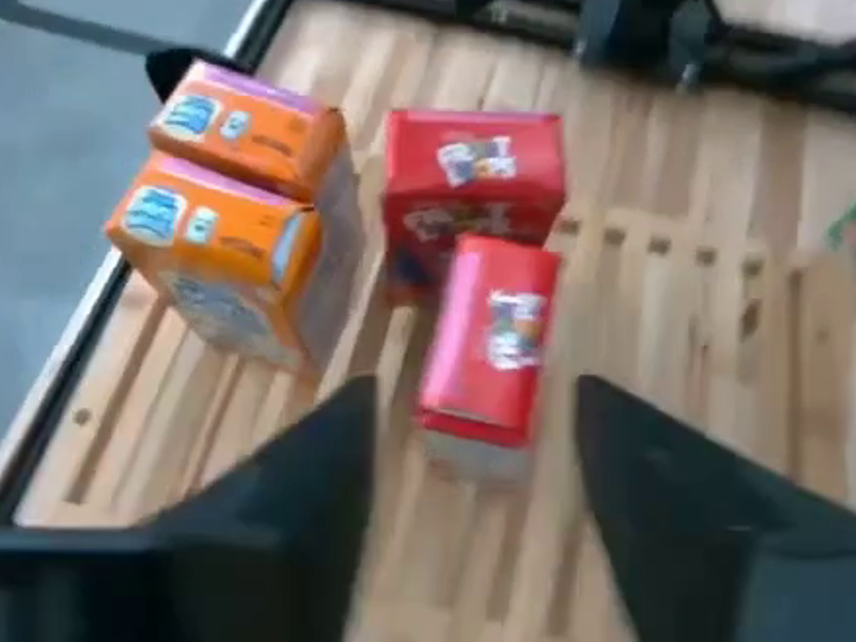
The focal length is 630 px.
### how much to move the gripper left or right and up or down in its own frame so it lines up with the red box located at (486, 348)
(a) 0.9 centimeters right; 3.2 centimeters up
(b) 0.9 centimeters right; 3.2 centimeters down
(b) 0.9 centimeters right; 3.2 centimeters down

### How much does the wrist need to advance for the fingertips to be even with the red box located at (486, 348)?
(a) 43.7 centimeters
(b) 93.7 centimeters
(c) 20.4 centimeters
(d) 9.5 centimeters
(d) 9.5 centimeters

